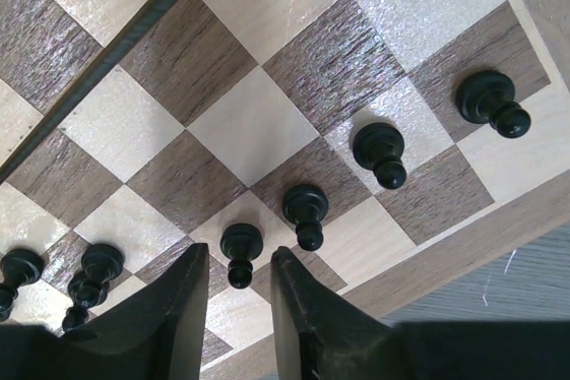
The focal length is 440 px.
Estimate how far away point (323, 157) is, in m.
0.144
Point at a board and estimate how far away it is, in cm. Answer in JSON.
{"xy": [318, 42], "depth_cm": 12.3}
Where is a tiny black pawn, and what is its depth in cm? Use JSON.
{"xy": [306, 201], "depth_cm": 14.6}
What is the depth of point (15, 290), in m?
0.159
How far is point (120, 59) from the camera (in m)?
0.127
